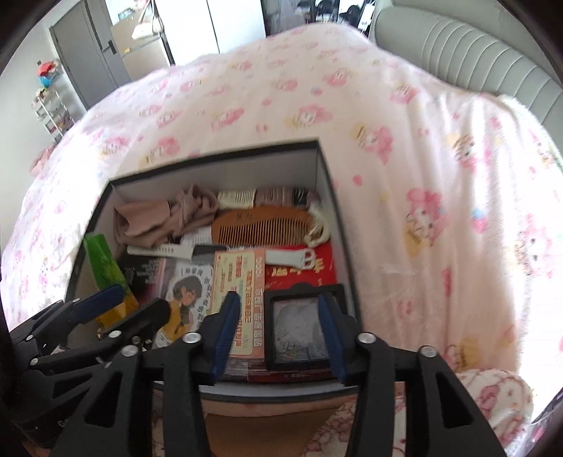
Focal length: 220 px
3D distance between the spot at (212, 364) and the spot at (293, 111):
46 centimetres
camera-to-spot at (292, 361) distance:
15 centimetres
camera-nearest of the spot at (354, 330) and the spot at (293, 111):
The spot at (354, 330)
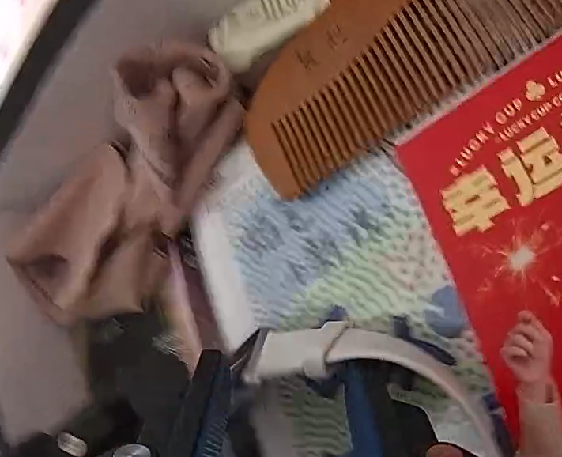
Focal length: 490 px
3D distance between the spot at (227, 342) and the spot at (461, 156):
10 centimetres
camera-to-spot at (227, 342) distance:
17 centimetres
camera-nearest of the spot at (39, 93) and the spot at (461, 156):
The spot at (461, 156)
